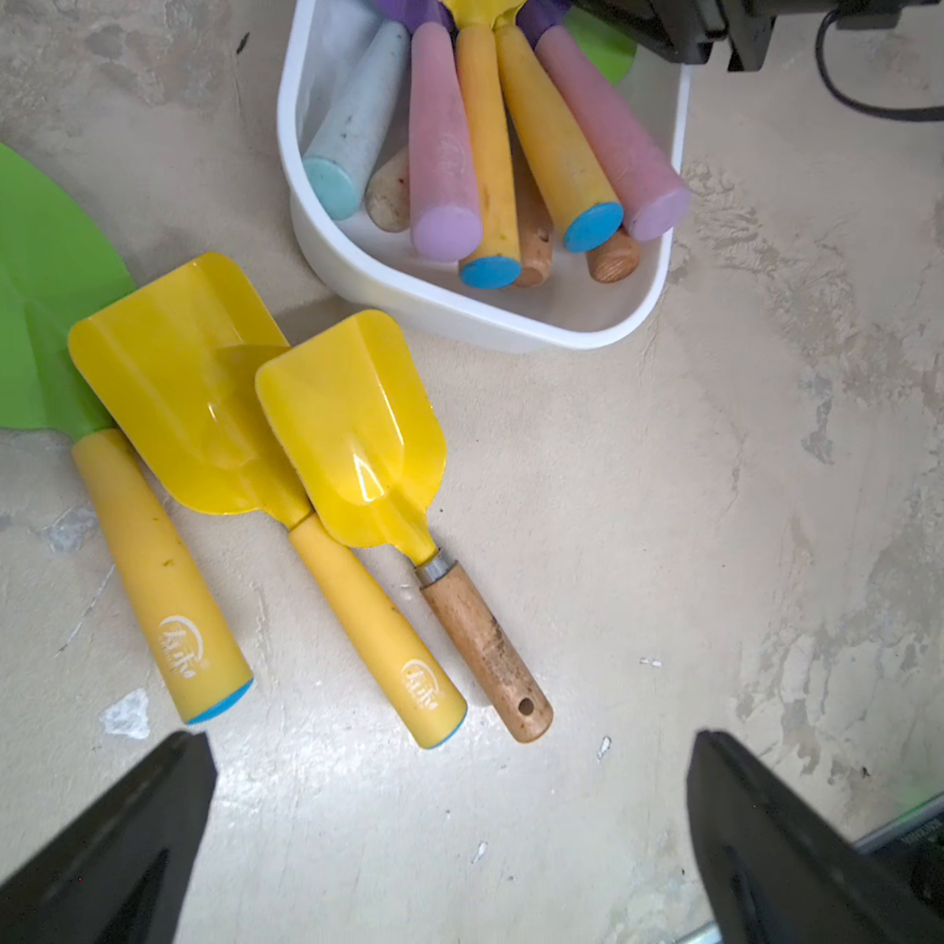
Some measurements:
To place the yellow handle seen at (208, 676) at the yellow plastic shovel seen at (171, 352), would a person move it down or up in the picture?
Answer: up
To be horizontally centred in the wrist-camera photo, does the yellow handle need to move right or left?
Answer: right
